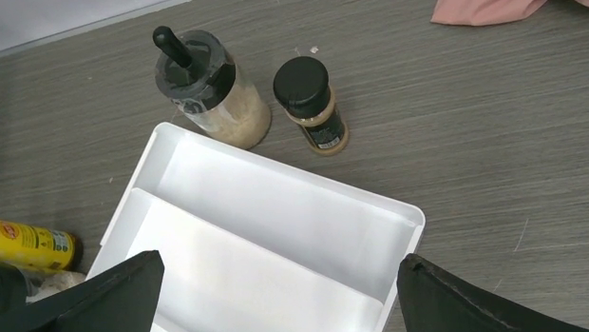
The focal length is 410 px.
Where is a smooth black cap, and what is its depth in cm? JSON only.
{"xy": [301, 88], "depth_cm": 29.2}
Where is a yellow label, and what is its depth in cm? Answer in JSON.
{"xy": [27, 245], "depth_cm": 38.3}
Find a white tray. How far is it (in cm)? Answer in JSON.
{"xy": [284, 244], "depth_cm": 37.7}
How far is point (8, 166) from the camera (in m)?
0.515
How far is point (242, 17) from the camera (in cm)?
45.7
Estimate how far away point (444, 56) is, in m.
0.374
